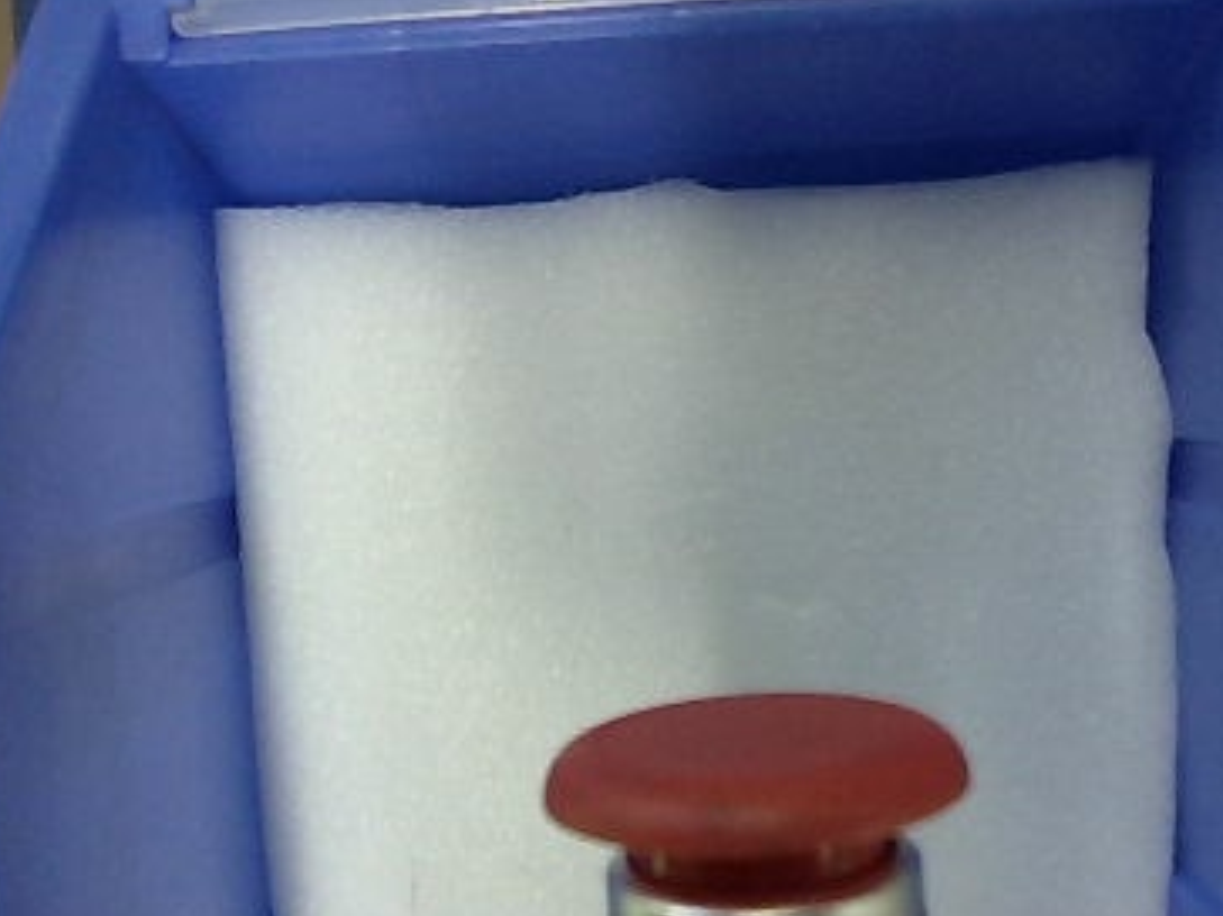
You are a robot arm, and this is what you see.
The length of the red-capped push-button is about 1.5 in.
